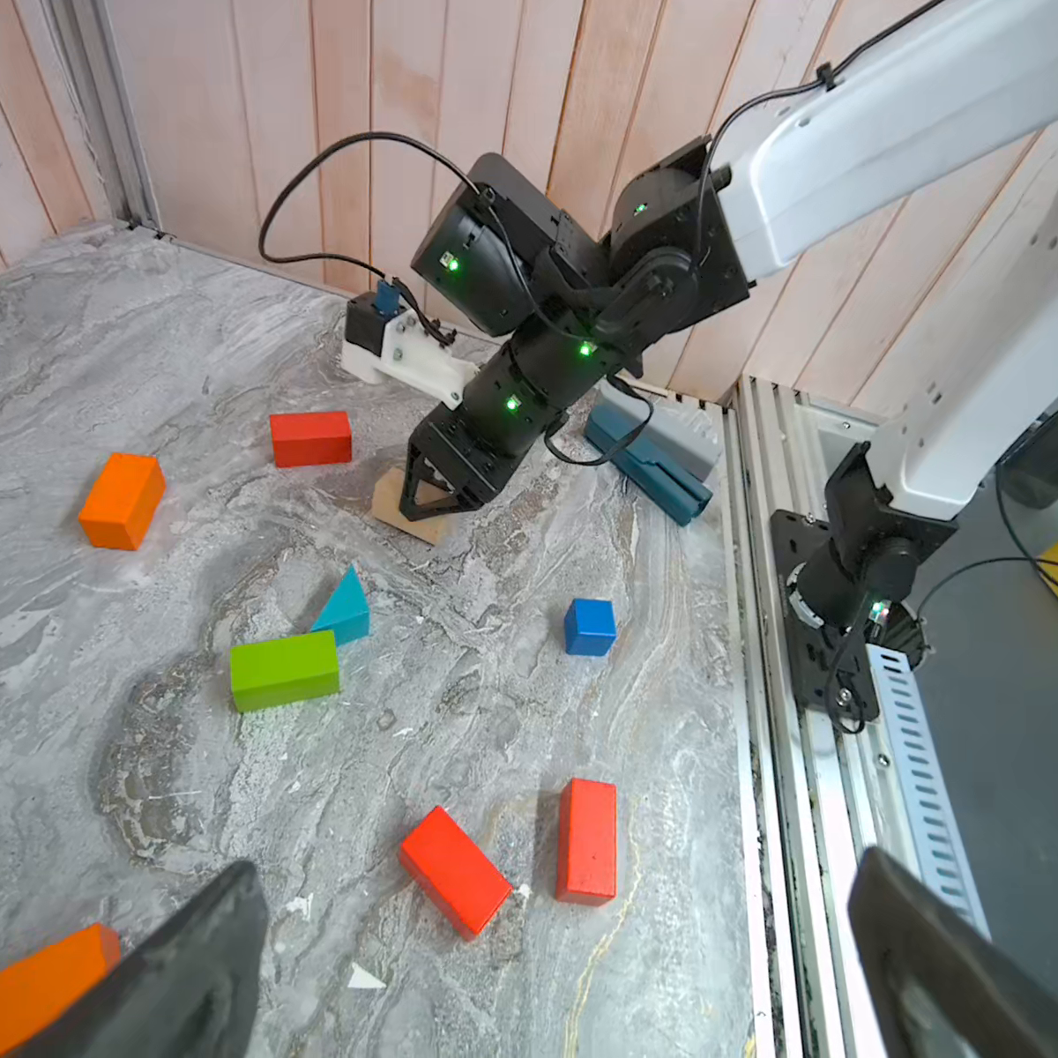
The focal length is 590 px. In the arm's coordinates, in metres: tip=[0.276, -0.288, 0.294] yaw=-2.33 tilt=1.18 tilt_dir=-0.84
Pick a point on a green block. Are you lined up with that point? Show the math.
Green block: pixel (286, 670)
Going straight down, the gripper lands at: (449, 1012)
Gap right in the picture: about -0.116 m
Gap up in the picture: about 0.152 m
Picture right, in the arm's axes = (cos(yaw), sin(yaw)) = (cos(-2.33), sin(-2.33)) = (-0.688, -0.725)
Picture up, in the arm's axes = (-sin(yaw), cos(yaw)) = (0.725, -0.688)
Move = gap right * picture right + gap up * picture up = -0.116 * (-0.688, -0.725) + 0.152 * (0.725, -0.688) = (0.190, -0.020) m
New position = tip + move = (0.276, -0.288) + (0.190, -0.020) = (0.466, -0.308) m
Distance to move = sqrt(0.190^2 + (-0.020)^2) = 0.191 m
Lined up (within 0.02 m)? 0.191 >= 0.02, so no
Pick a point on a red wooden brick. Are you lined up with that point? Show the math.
Red wooden brick: pixel (451, 868)
Going straight down, the gripper lands at: (449, 1012)
Gap right in the picture: about -0.006 m
Gap up in the picture: about 0.056 m
Picture right, in the arm's axes = (cos(yaw), sin(yaw)) = (cos(-2.33), sin(-2.33)) = (-0.688, -0.725)
Picture up, in the arm's axes = (-sin(yaw), cos(yaw)) = (0.725, -0.688)
Move = gap right * picture right + gap up * picture up = -0.006 * (-0.688, -0.725) + 0.056 * (0.725, -0.688) = (0.045, -0.034) m
New position = tip + move = (0.276, -0.288) + (0.045, -0.034) = (0.321, -0.322) m
Distance to move = sqrt(0.045^2 + (-0.034)^2) = 0.056 m
Lined up (within 0.02 m)? 0.056 >= 0.02, so no
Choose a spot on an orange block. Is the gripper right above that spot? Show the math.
Orange block: pixel (128, 490)
Going straight down, the gripper lands at: (449, 1012)
Gap right in the picture: about -0.250 m
Gap up in the picture: about 0.262 m
Picture right, in the arm's axes = (cos(yaw), sin(yaw)) = (cos(-2.33), sin(-2.33)) = (-0.688, -0.725)
Picture up, in the arm's axes = (-sin(yaw), cos(yaw)) = (0.725, -0.688)
Move = gap right * picture right + gap up * picture up = -0.250 * (-0.688, -0.725) + 0.262 * (0.725, -0.688) = (0.362, 0.001) m
New position = tip + move = (0.276, -0.288) + (0.362, 0.001) = (0.638, -0.287) m
Distance to move = sqrt(0.362^2 + 0.001^2) = 0.362 m
Lined up (within 0.02 m)? 0.362 >= 0.02, so no
